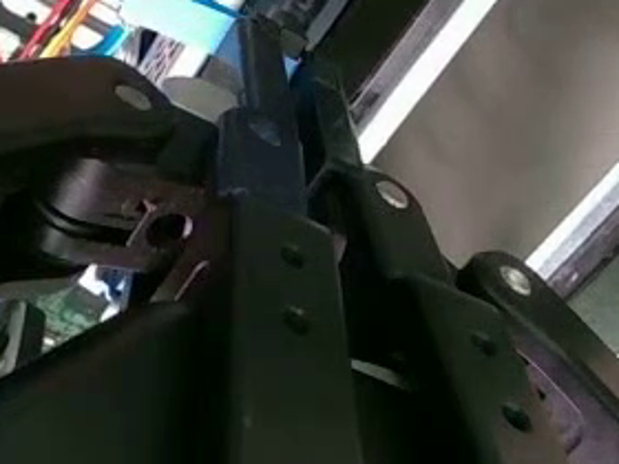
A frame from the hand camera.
Prompt: Please tell me the depth of the spot at pixel (138, 142) as seen from the camera. (Unit: cm) Just the number.
Response: 10.7

Prompt: Which of the spot at pixel (299, 449) and the spot at pixel (589, 244) is at the front, depth-wise?
Response: spot at pixel (299, 449)

Prompt: What's the camera's distance to the spot at pixel (365, 303)? (Unit: cm) Just the number.
Response: 10.9

Prompt: farther from camera: the spot at pixel (611, 237) or the spot at pixel (80, 367)?
Response: spot at pixel (611, 237)

Prompt: 24 centimeters — is the spot at pixel (600, 208) closer than that to the camera?
Response: Yes.

Prompt: what is distance between the spot at pixel (611, 237) and the spot at pixel (589, 244)
(Unit: cm) Just the number.
Response: 0.5

Prompt: Could you tell me how far apart the spot at pixel (80, 367) and the spot at pixel (365, 303) really are? (Unit: cm) Just the number.
Response: 4.2

